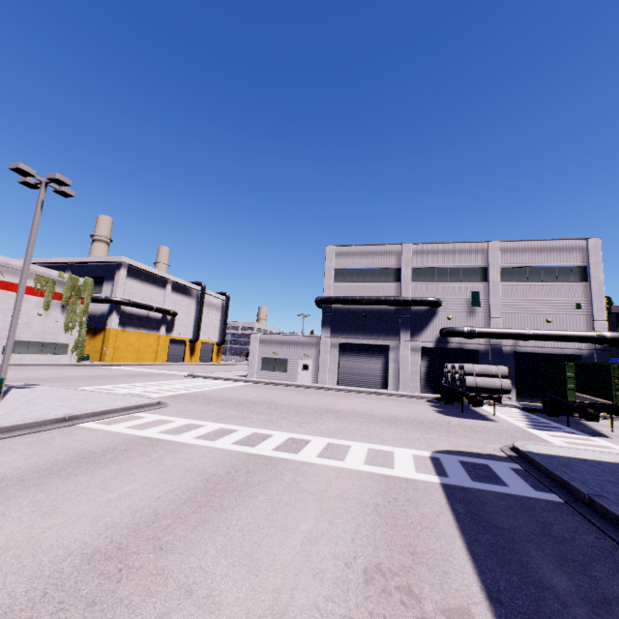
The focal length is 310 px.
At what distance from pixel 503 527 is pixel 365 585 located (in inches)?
134

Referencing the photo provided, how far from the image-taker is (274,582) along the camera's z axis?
3.96 metres

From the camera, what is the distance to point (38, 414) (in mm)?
10914

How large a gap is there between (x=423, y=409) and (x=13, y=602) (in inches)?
809

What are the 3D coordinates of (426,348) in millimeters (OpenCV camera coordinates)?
(11426, 3840, 30344)

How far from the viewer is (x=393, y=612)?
361 centimetres

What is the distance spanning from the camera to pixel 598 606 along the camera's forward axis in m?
3.92

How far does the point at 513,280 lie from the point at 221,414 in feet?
93.7

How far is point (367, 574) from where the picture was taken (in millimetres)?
4238

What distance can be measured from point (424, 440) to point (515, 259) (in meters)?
24.9

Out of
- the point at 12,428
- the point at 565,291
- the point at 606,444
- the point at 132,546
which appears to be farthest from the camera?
the point at 565,291

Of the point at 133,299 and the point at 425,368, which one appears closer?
the point at 425,368

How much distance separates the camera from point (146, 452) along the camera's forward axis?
28.1 ft

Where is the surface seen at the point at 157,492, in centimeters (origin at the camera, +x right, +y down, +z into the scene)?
(-305, 367, 620)

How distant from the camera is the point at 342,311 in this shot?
3266 cm

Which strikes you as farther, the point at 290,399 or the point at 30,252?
the point at 290,399

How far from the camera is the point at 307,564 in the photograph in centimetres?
435

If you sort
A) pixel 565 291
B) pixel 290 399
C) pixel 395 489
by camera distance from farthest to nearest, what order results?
pixel 565 291
pixel 290 399
pixel 395 489

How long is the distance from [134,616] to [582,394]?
1115 inches

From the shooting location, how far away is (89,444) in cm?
888

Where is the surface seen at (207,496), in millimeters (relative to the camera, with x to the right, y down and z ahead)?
(-2037, 3737, 6180)

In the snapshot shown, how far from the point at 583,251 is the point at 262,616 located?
119 ft

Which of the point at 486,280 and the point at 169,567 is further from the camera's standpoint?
the point at 486,280
